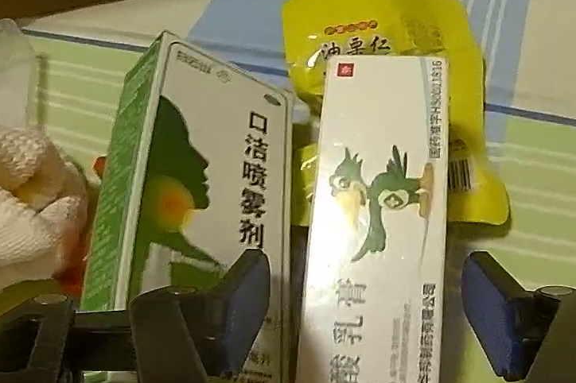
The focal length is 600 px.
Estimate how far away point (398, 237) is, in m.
0.162
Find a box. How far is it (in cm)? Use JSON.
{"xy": [367, 366], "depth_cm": 14.9}
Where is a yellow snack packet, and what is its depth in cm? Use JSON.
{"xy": [359, 15], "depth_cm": 23.2}
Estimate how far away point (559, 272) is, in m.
0.191
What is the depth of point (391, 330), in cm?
15.2
